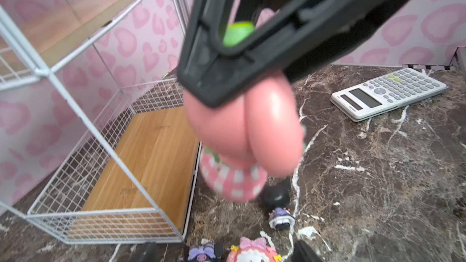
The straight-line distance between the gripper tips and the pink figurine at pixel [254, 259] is 5.6 inches.
